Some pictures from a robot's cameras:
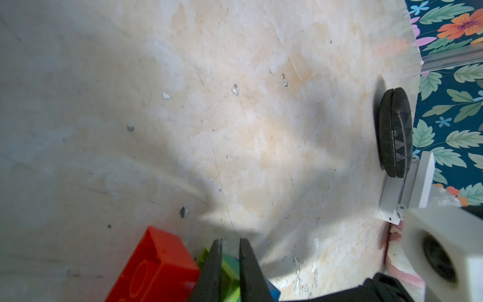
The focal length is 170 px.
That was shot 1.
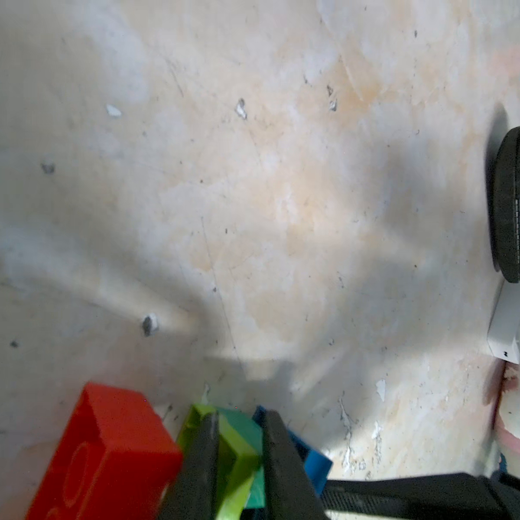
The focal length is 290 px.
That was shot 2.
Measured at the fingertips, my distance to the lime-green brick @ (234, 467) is 2.6cm.
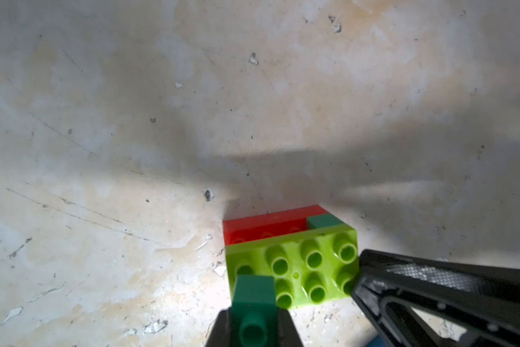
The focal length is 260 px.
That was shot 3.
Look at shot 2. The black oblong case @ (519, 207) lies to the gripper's right.
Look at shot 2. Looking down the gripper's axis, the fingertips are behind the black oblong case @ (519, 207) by 19.6cm.
